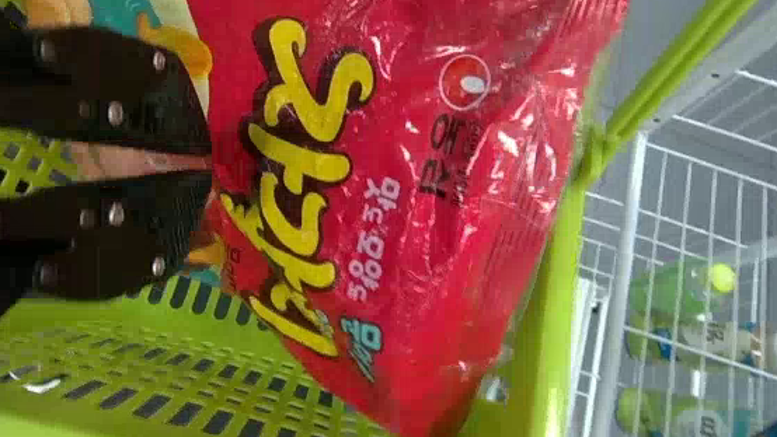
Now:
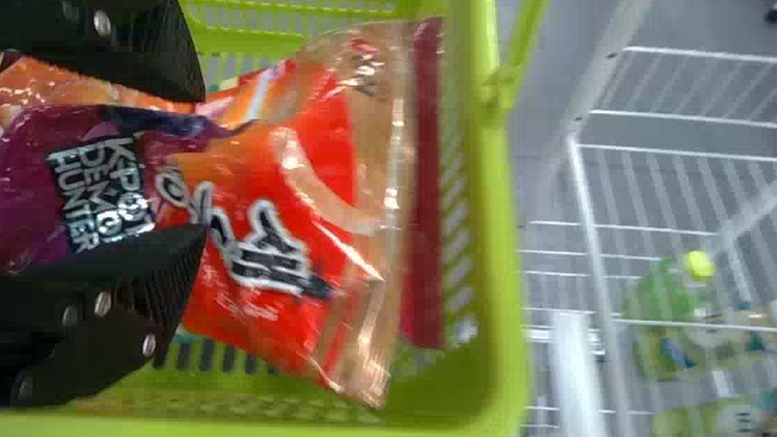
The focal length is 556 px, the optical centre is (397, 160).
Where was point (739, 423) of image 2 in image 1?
[703, 427]
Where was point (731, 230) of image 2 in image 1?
[765, 250]
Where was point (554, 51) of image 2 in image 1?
out of view
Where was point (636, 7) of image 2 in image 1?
[762, 40]
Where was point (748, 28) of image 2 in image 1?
out of view
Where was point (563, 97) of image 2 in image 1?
[643, 42]
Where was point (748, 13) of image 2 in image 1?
out of view
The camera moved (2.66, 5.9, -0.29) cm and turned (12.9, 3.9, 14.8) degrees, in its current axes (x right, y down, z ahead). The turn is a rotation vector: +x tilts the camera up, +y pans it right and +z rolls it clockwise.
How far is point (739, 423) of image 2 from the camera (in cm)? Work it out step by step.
Match in image 1: (703, 427)
Lens distortion: small
With the camera's turn undone = (703, 427) rotated by (-12.9, -3.9, -14.8) degrees = (769, 489)
Shift in y = 489 - 423 = 66 px
Pixels from centre = 489 - 160 = 329 px
Depth = (focal length × move down - pixels from centre × move ahead) / shift = (556 × 5.9 - 329 × (-0.29)) / 66 = (3280.4 - (-95.41)) / 66 = 3375.81 / 66 = 51.1 cm
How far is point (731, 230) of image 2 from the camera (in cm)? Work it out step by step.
Match in image 1: (765, 250)
Lens distortion: small
With the camera's turn undone = (765, 250) rotated by (-12.9, -3.9, -14.8) degrees = (754, 282)
Shift in y = 282 - 230 = 52 px
Pixels from centre = 282 - 160 = 122 px
Depth = (focal length × move down - pixels from centre × move ahead) / shift = (556 × 5.9 - 122 × (-0.29)) / 52 = (3280.4 - (-35.38)) / 52 = 3315.78 / 52 = 63.8 cm
